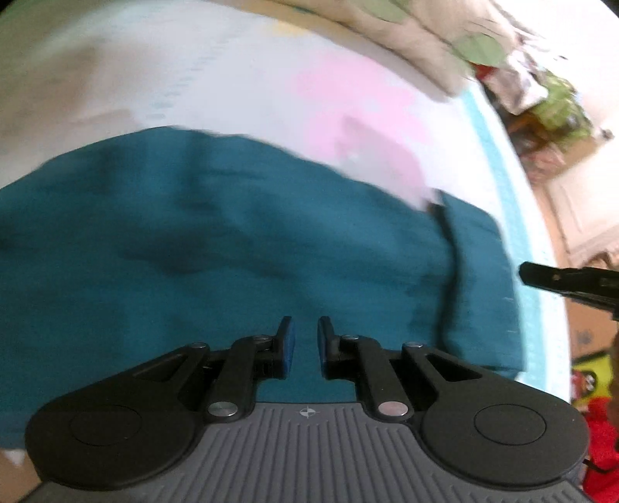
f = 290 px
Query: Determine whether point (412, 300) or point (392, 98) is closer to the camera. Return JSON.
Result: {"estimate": "point (412, 300)"}
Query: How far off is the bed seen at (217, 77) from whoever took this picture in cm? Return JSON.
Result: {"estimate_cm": 26.2}
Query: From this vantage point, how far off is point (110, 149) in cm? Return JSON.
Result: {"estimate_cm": 17.1}
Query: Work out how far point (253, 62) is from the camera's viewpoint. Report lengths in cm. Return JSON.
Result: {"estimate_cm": 29.8}
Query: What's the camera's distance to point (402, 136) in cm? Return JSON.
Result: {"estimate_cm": 36.9}
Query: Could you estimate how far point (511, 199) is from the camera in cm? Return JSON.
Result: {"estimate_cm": 49.5}
